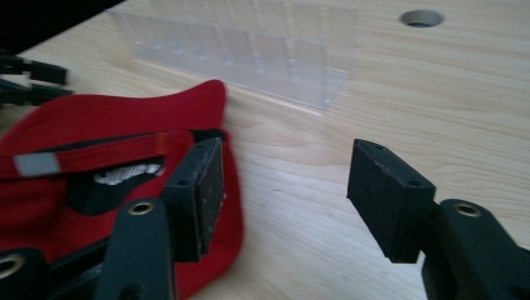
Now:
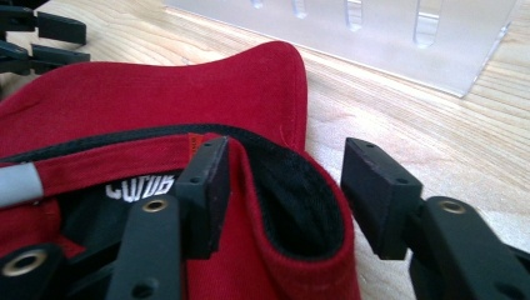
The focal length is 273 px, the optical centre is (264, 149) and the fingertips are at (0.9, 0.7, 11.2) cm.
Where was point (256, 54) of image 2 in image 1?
[201, 88]
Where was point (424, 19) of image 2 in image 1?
[293, 65]
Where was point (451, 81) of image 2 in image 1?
[316, 100]
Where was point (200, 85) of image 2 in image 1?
[163, 109]
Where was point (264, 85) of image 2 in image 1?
[205, 106]
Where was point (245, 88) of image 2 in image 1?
[193, 108]
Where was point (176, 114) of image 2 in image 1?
[145, 127]
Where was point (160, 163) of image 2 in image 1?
[137, 154]
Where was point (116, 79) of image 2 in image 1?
[101, 105]
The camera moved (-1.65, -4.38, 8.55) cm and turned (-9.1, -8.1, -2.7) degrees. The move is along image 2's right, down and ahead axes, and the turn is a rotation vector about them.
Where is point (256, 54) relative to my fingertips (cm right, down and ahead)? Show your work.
In image 1: (201, 88)
Lens distortion: small
With the camera's turn undone = (201, 88) rotated by (9.1, 8.1, 2.7) degrees = (243, 40)
Shift in y = 40 - 54 = -14 px
Pixels from centre = 40 - 149 = -109 px
Depth = (focal length * move down - pixels from centre * move ahead) / shift = (273 * (-4.38) - (-109) * 8.55) / (-14) = (-1195.74 - (-931.95)) / (-14) = -263.79 / (-14) = 18.8 cm
Right of the camera = (x - centre x) * depth / focal length = (256 - 264) * 18.8 / 273 = -0.6 cm
Down from the camera = (y - centre y) * depth / focal length = (54 - 149) * 18.8 / 273 = -6.5 cm
Offset = (right, down, depth) - fingertips = (-0.6, -6.5, 18.8) - (0.9, 0.7, 11.2) = (-1.5, -7.2, 7.6) cm
Between the fingers? no
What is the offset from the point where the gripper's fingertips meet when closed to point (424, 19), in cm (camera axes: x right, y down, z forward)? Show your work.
In image 1: (293, 65)
Lens distortion: small
With the camera's turn undone = (293, 65) rotated by (9.1, 8.1, 2.7) degrees = (342, 14)
Shift in x = 342 - 424 = -82 px
Pixels from centre = 342 - 264 = 78 px
Depth = (focal length * move right - pixels from centre * move ahead) / shift = (273 * (-1.65) - 78 * 8.55) / (-82) = (-450.45 - 666.9) / (-82) = -1117.35 / (-82) = 13.6 cm
Right of the camera = (x - centre x) * depth / focal length = (424 - 264) * 13.6 / 273 = 8.0 cm
Down from the camera = (y - centre y) * depth / focal length = (19 - 149) * 13.6 / 273 = -6.5 cm
Offset = (right, down, depth) - fingertips = (8.0, -6.5, 13.6) - (0.9, 0.7, 11.2) = (7.1, -7.2, 2.4) cm
Between the fingers? no
